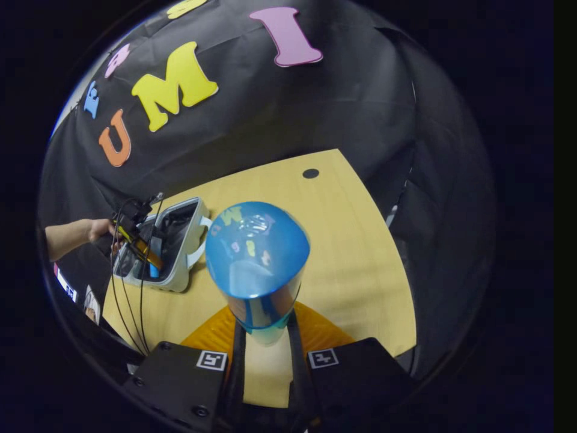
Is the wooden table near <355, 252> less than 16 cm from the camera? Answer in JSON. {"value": false}
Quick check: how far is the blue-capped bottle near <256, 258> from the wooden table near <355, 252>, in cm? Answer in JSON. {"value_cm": 38.6}
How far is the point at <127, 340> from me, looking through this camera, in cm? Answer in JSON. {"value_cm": 32.9}
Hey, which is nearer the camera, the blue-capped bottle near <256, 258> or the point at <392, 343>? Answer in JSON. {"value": "blue-capped bottle near <256, 258>"}
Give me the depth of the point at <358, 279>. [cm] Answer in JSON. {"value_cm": 35.7}
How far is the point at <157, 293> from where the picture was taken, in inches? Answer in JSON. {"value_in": 17.7}
